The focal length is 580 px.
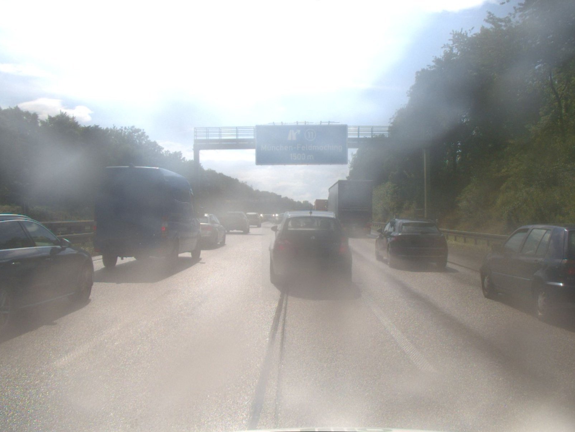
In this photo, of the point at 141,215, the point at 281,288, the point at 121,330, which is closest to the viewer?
the point at 121,330

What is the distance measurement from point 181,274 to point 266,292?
3873 mm

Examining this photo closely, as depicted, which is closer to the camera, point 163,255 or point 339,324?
point 339,324

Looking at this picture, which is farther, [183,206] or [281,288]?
[183,206]

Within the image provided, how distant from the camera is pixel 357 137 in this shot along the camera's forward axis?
50.4 metres

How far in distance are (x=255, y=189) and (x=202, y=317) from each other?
42083 millimetres

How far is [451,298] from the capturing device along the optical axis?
10547 mm

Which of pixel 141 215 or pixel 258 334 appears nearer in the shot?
pixel 258 334

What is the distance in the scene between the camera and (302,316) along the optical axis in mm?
8838

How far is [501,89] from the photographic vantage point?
51313 mm

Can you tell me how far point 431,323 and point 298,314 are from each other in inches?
79.1

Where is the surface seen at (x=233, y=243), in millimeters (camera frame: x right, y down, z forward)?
(-2755, 1335, 29657)

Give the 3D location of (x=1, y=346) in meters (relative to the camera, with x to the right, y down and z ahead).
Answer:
(-3.29, 1.43, 6.86)

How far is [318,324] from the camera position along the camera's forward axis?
26.4 ft

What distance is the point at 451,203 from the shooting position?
51.0 m

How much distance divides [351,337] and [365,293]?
4201 mm

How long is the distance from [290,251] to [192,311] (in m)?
2.93

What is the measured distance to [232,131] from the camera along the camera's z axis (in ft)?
166

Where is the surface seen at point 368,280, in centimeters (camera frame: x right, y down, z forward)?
(190, 144, 1361)

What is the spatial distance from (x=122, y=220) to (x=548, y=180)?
25623mm

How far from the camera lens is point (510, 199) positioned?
119ft

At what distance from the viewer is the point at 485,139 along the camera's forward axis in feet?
162

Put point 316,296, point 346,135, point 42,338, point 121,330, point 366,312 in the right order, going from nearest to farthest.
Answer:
point 42,338 < point 121,330 < point 366,312 < point 316,296 < point 346,135
